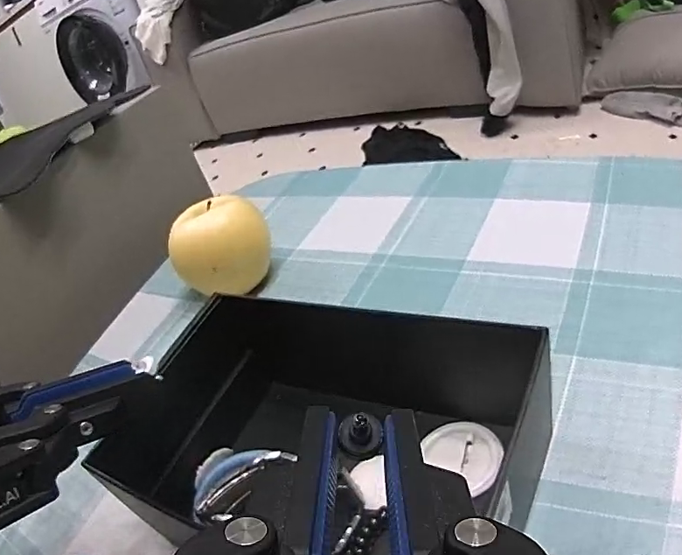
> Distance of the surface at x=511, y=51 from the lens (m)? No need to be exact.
1.08 metres.
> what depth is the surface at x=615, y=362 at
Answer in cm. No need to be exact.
25 centimetres.
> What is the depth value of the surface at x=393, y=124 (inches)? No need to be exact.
56 inches.
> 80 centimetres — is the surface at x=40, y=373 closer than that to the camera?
Yes.
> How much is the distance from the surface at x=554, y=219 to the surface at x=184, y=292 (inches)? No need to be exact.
12 inches.
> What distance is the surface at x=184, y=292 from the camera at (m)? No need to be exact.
0.43 metres.
